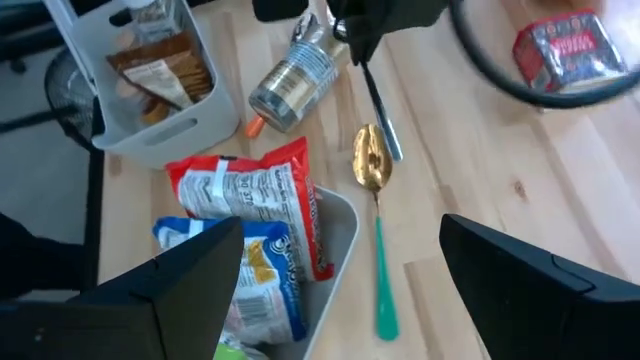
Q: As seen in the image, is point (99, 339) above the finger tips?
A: no
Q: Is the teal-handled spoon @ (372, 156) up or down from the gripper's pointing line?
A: down
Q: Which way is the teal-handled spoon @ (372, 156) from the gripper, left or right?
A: right
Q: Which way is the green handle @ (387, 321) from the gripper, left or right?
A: right
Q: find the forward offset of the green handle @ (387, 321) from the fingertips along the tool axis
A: about 13.2 centimeters
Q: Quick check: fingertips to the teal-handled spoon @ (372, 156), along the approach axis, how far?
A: about 21.7 centimeters
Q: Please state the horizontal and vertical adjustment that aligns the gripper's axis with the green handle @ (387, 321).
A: right: 5.1 centimeters, down: 16.7 centimeters
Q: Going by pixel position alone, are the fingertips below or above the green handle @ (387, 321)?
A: above
